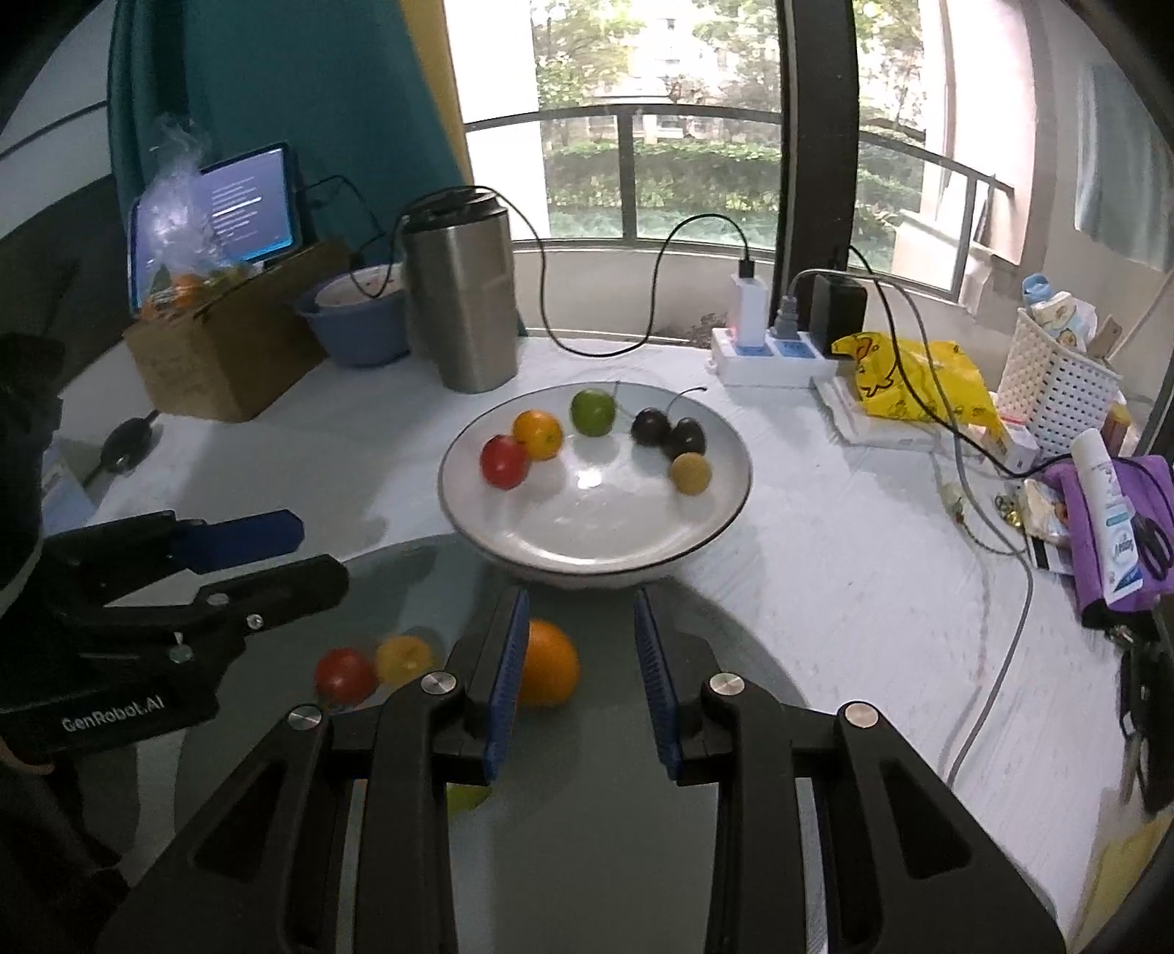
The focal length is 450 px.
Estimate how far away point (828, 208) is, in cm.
34.4
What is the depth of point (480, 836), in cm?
13.1
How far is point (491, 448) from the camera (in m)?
0.27
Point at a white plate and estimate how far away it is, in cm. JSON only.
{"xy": [596, 514], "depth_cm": 25.5}
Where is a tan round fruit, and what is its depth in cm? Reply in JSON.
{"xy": [401, 657], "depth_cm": 17.0}
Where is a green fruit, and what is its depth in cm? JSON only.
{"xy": [593, 409], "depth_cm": 30.1}
